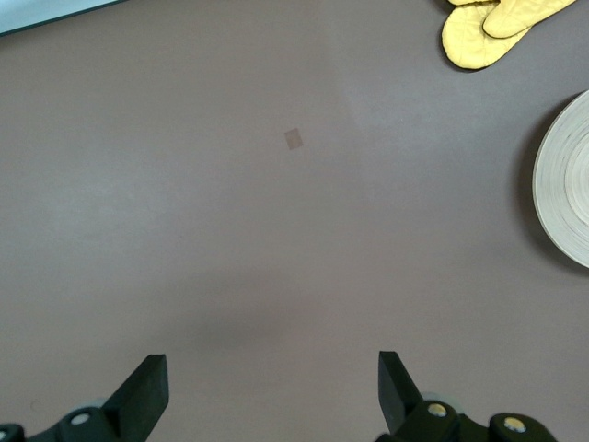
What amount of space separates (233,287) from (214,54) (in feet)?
1.268

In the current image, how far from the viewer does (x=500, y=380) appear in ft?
1.954

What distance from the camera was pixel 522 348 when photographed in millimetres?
588

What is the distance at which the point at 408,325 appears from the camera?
0.597 meters

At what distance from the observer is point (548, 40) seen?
541mm

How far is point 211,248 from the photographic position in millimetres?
607

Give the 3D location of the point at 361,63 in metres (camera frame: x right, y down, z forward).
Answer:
(0.101, -0.257, 0.563)

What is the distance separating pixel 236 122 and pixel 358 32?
0.786ft

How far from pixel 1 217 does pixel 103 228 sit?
0.190 metres

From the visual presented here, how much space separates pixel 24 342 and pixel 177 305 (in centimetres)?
30.1

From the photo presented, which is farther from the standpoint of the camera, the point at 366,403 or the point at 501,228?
the point at 366,403

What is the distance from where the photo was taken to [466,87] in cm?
55.6

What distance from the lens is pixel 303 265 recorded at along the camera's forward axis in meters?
0.598

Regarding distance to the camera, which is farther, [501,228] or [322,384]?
[322,384]

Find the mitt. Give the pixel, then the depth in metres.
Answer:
[487, 23], 0.524 metres

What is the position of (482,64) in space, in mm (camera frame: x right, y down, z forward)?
(282, -243, 537)

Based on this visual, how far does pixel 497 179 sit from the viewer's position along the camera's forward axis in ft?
1.857
